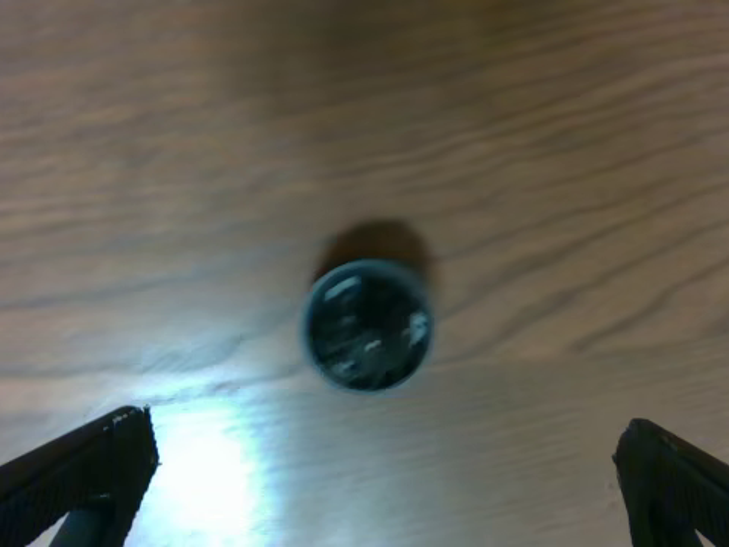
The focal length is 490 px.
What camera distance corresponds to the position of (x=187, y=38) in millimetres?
185

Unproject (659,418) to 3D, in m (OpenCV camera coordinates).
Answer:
(0.140, 0.069, 0.227)

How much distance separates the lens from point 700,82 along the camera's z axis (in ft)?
0.659

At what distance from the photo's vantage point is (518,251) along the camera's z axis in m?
0.208

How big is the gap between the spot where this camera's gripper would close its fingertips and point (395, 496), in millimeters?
146

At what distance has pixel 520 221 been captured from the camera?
0.206 metres

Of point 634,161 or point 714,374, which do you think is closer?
point 634,161

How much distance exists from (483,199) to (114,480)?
164 millimetres

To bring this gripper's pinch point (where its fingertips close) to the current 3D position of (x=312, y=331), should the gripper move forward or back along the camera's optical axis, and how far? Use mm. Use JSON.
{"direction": "forward", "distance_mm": 97}

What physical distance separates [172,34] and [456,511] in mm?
234

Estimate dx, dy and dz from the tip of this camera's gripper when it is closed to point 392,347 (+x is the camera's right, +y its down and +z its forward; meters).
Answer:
(0.008, -0.005, 0.099)

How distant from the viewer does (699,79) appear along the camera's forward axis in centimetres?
20.1

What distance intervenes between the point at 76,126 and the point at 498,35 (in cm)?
16.6

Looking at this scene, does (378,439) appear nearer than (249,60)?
No

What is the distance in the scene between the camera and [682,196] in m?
0.209

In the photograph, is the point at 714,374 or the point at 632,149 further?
the point at 714,374

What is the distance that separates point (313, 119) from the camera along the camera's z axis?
0.193 meters

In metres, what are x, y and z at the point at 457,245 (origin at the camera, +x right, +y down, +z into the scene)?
(0.039, -0.012, 0.206)

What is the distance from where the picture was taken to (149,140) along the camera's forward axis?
190mm

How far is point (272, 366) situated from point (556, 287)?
12.7 cm

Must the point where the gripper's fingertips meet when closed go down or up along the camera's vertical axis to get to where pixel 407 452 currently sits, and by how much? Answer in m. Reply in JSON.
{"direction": "down", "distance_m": 0.046}

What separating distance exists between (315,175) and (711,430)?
0.222 m

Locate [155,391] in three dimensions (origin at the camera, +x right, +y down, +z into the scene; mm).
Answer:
(-87, 49, 208)

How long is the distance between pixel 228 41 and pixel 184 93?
1.01 inches

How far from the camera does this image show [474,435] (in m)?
0.222
